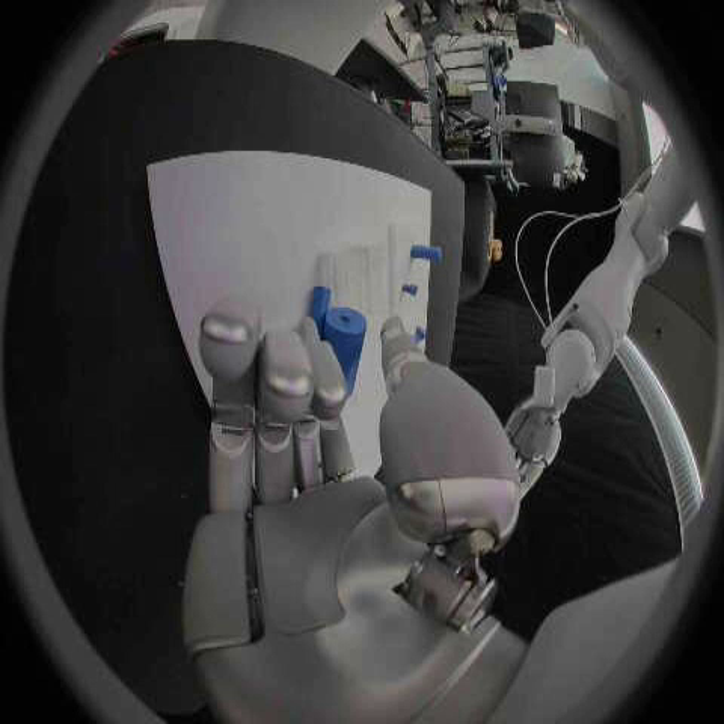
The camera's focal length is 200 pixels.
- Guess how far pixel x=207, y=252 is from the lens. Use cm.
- I'd say 9.1 cm.
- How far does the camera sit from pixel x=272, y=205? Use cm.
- I'd say 11.4 cm.
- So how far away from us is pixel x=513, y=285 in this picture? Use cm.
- Depth: 240.0 cm.
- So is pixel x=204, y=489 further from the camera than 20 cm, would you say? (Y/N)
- N
